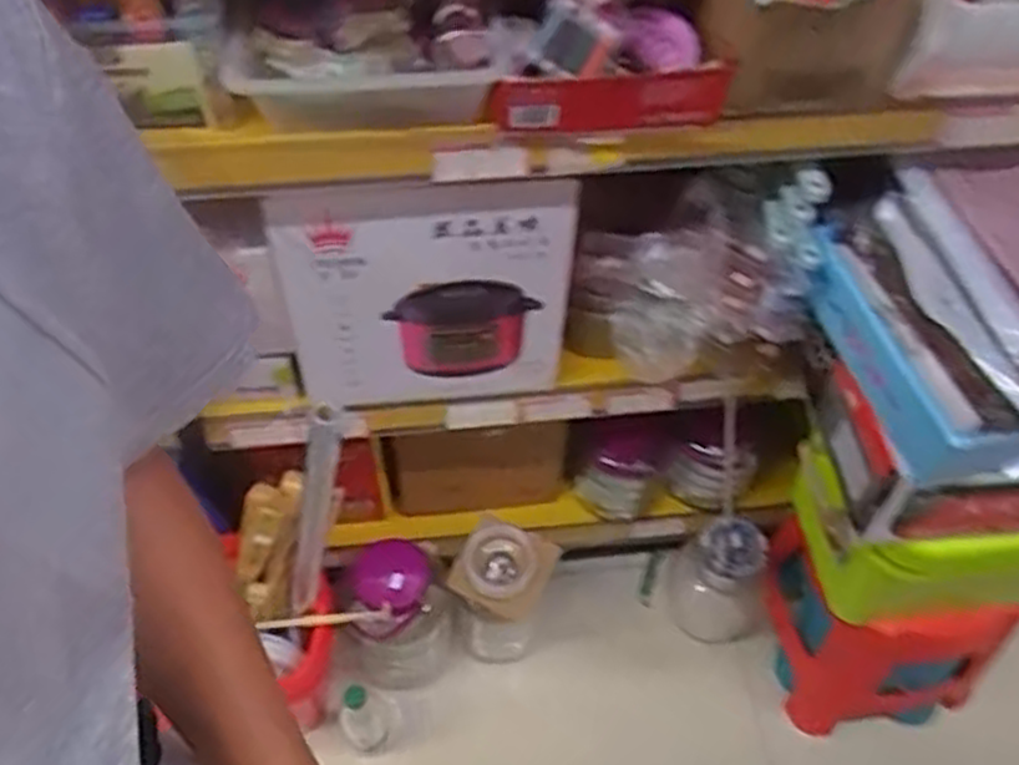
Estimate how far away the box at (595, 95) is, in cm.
79.3
